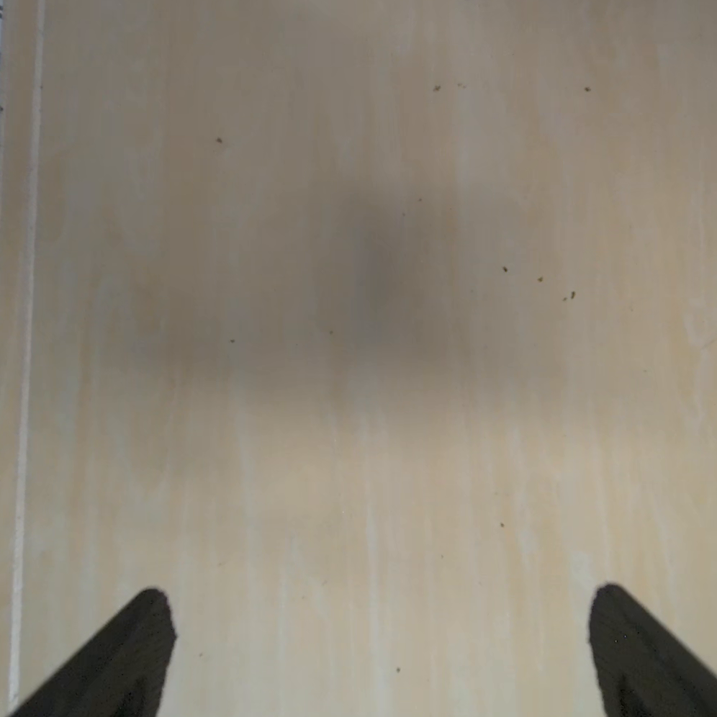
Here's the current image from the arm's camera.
The gap between the jaw tips and the board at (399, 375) is about 84 mm.
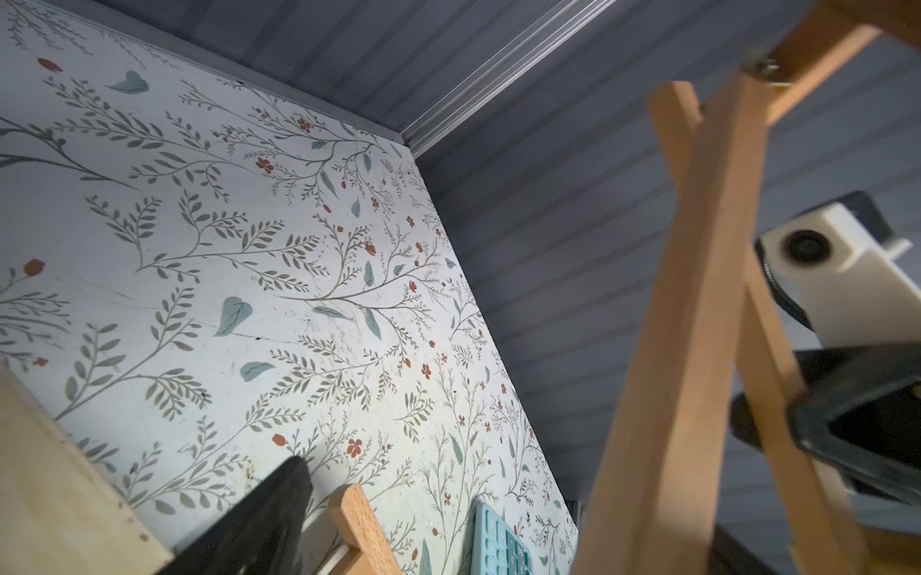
The gap between the jaw tips and the easel at (654, 465) is about 52 mm.
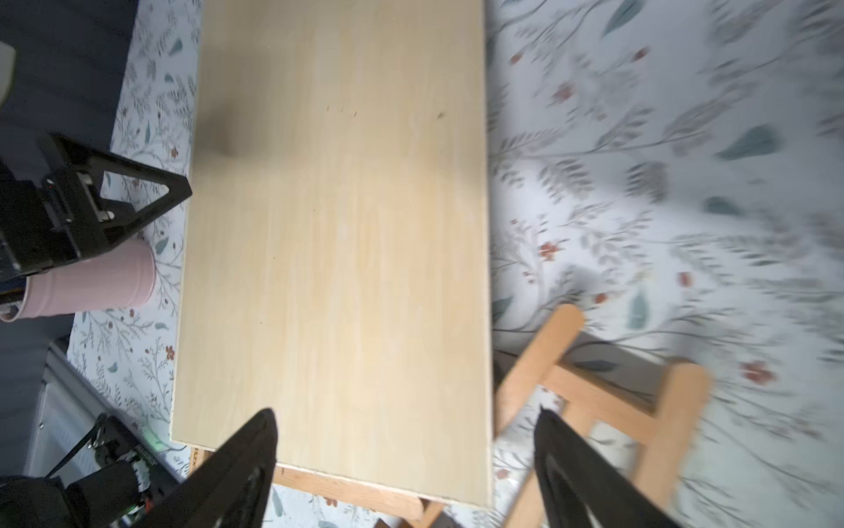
The gap between the jaw tips and the board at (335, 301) is about 161 mm.
